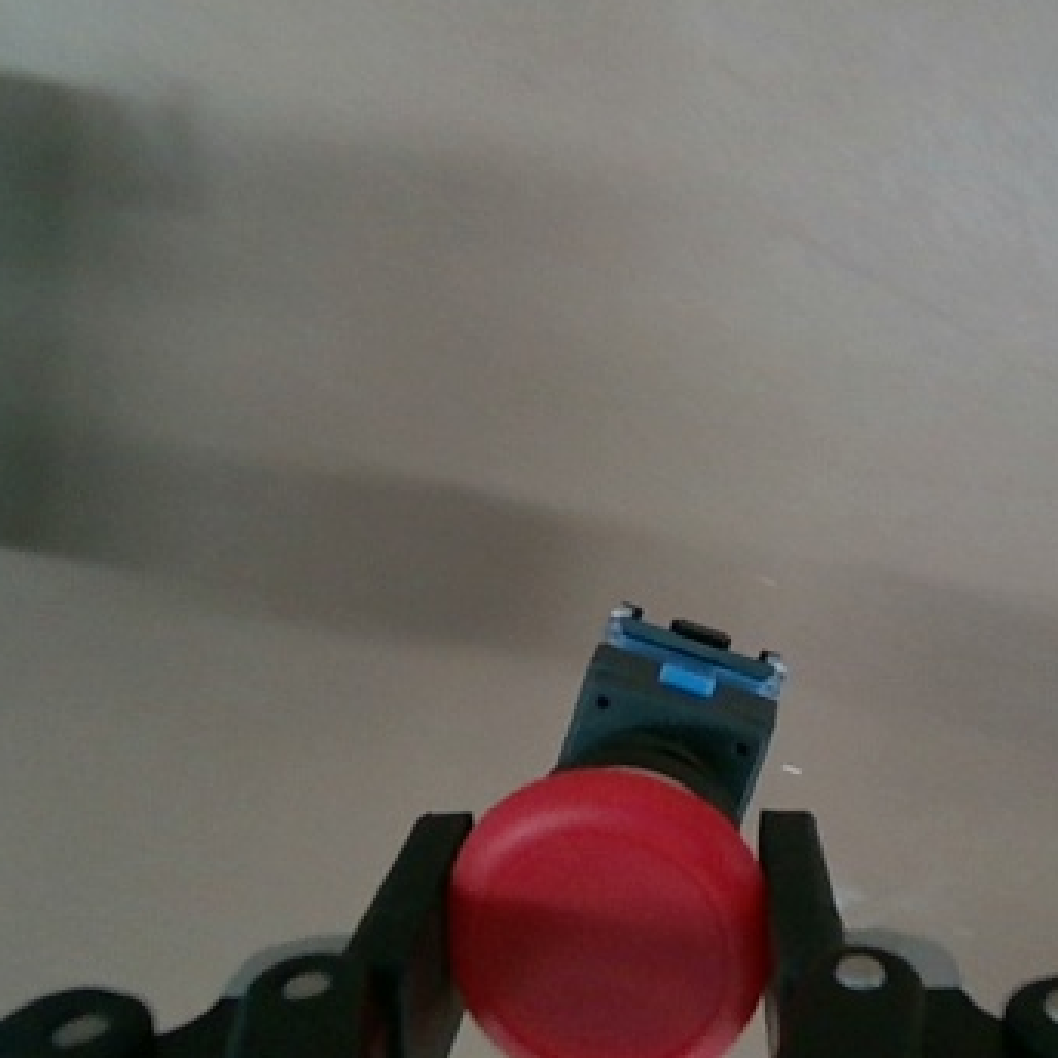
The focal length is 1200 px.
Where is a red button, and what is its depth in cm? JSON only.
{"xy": [609, 957], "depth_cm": 13.5}
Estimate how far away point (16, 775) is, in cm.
29.6
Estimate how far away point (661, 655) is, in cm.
18.7
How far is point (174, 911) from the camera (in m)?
0.30
